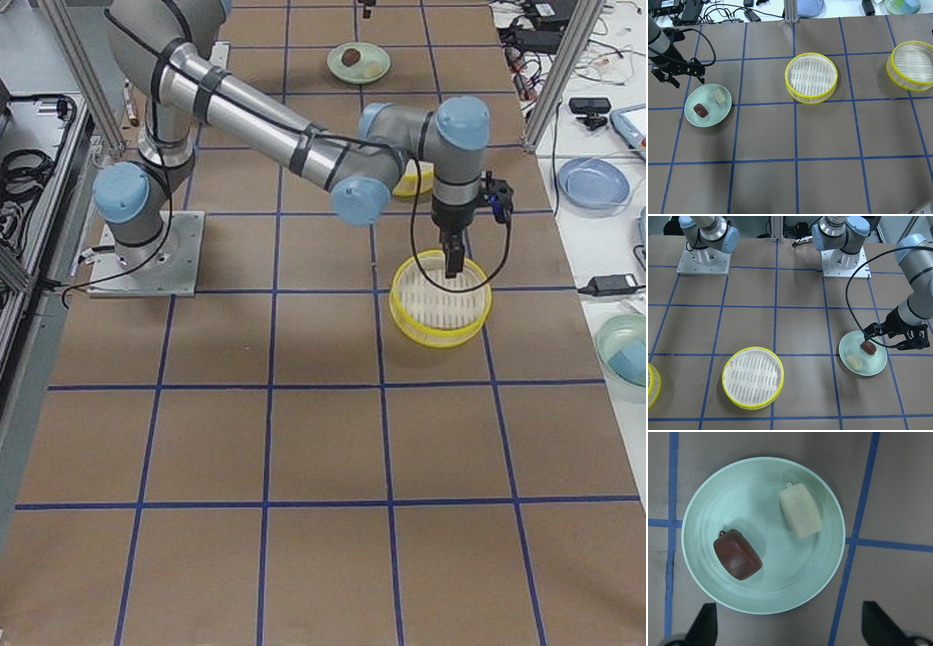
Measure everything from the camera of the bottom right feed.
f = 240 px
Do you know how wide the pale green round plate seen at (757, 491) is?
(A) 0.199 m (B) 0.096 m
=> (A)
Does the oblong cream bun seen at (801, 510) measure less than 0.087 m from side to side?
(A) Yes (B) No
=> (A)
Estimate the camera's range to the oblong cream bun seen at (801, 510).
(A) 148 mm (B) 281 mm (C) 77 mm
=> (B)
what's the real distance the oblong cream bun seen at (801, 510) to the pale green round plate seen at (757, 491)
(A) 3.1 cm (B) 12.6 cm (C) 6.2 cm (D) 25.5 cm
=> (C)
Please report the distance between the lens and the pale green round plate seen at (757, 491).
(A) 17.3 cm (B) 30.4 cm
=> (B)
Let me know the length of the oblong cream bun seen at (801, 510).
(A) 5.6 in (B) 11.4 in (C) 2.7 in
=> (C)
